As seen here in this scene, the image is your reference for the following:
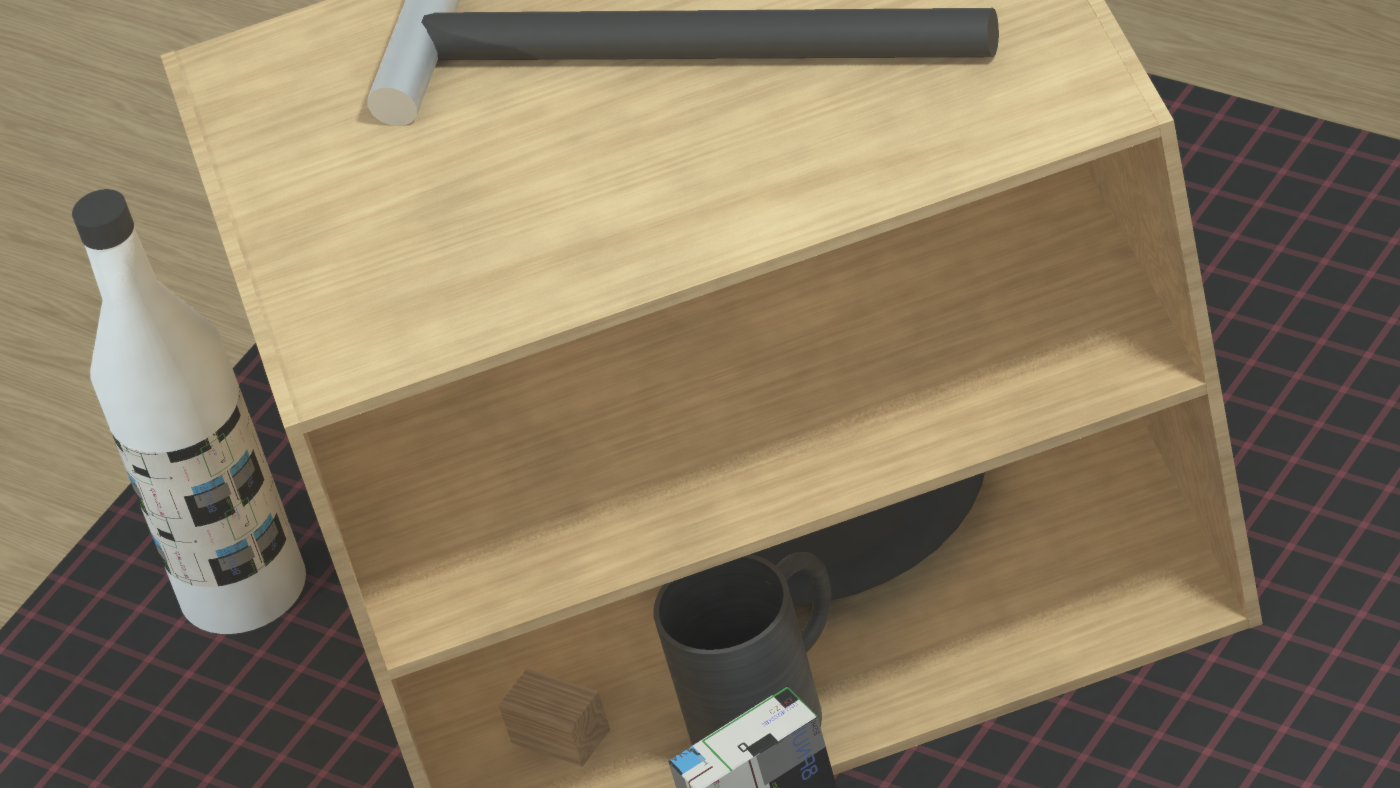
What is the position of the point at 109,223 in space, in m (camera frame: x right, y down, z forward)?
(-0.318, -0.092, 2.690)

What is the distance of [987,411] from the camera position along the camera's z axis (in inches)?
102.94

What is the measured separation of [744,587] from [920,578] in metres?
0.128

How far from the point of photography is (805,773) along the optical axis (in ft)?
8.671

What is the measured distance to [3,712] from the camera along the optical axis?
9.416ft

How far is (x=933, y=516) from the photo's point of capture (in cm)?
280.6

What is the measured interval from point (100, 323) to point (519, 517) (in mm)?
285

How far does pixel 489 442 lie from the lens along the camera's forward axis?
2.673m

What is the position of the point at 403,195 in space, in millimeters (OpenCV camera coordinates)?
(-151, -101, 2549)

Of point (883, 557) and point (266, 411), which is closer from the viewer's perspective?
point (883, 557)

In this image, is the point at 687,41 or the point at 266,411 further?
the point at 266,411

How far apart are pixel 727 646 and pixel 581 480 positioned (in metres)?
0.159

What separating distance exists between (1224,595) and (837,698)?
0.219 m

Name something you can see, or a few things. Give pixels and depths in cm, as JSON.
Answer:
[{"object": "mug", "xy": [739, 637], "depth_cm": 273.9}, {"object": "hammer", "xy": [661, 39], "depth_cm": 256.7}]

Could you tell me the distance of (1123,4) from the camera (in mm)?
4592

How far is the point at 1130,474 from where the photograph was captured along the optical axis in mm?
2817

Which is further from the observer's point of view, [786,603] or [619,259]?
[786,603]

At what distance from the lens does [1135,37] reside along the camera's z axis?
4556 mm
